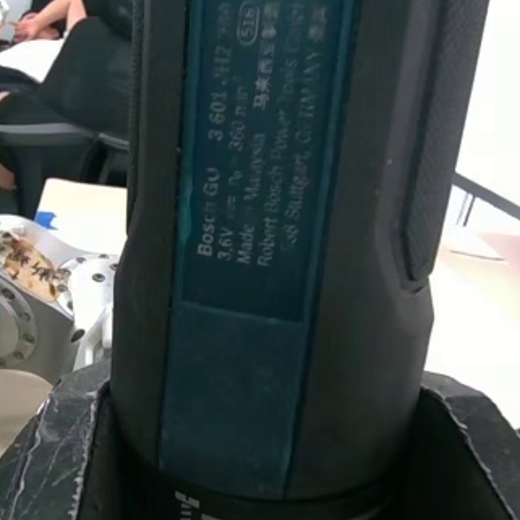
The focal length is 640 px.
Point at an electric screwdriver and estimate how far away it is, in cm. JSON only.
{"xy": [308, 54], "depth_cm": 5.7}
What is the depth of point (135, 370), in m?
0.072
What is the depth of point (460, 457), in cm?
6.8
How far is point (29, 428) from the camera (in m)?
0.072
